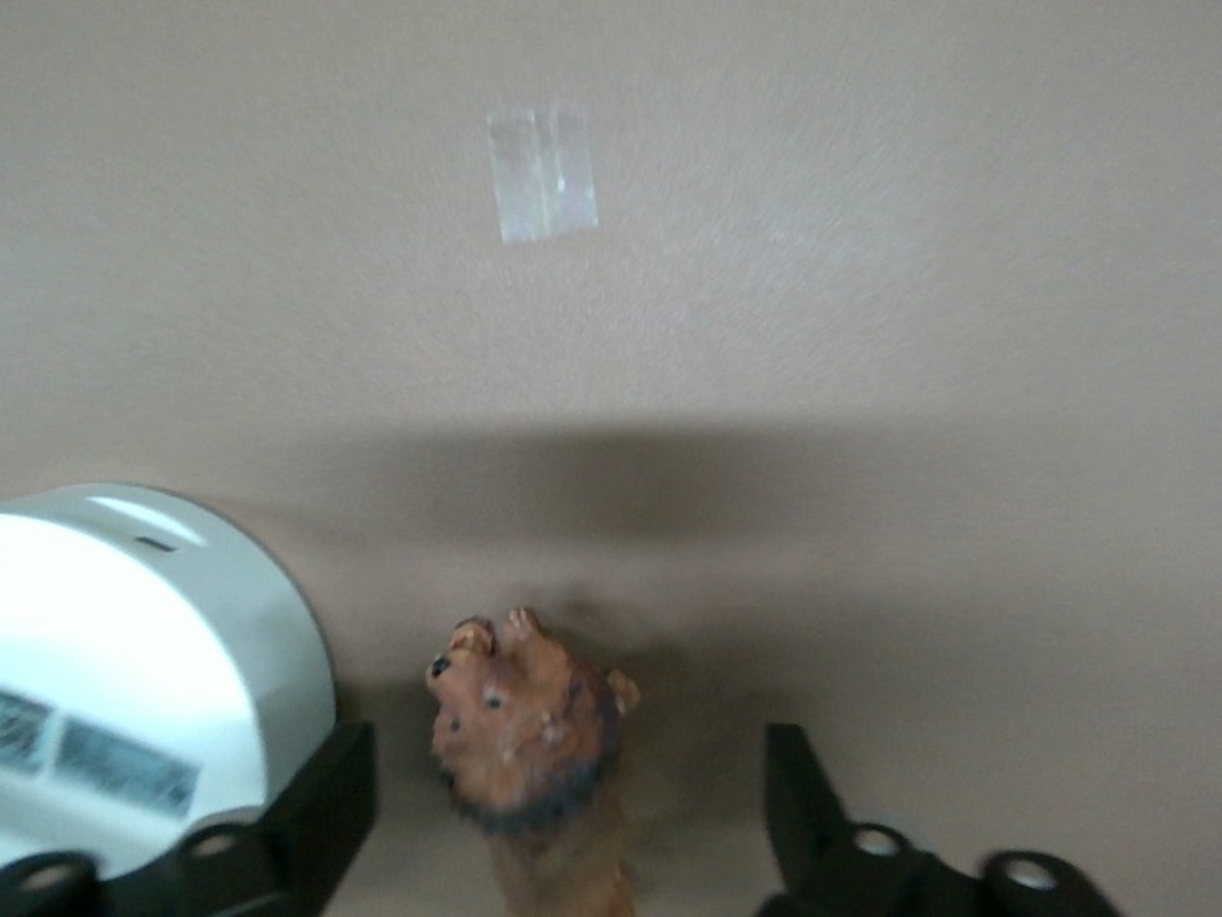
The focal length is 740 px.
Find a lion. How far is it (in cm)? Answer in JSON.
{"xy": [531, 757], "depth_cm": 13.1}
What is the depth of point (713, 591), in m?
0.186
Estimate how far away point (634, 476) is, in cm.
18.3
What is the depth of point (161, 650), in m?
0.162
